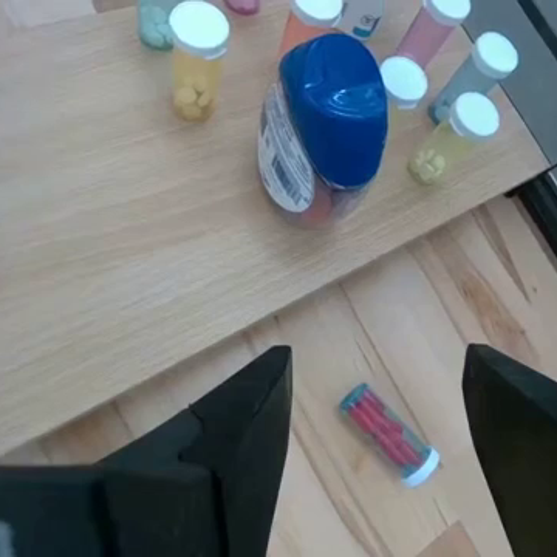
How much approach distance remains between the fingertips and the wide white cap near (x=211, y=28)? Answer: The wide white cap near (x=211, y=28) is 0.159 m ahead.
Quick one: fingertip distance to the slim vial near (x=489, y=64)? Answer: I estimate 0.233 m.
How far to the left or right of where the gripper is pointing is the wide white cap near (x=211, y=28)? Answer: 0.066 m to the left to line up with the wide white cap near (x=211, y=28).
